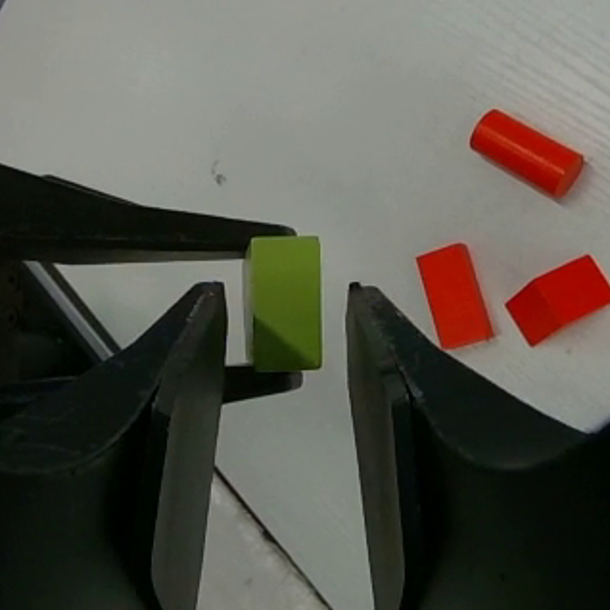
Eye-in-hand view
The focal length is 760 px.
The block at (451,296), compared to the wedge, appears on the left side in the image.
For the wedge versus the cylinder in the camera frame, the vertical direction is down.
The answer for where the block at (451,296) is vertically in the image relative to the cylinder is down.
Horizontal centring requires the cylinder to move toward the left.
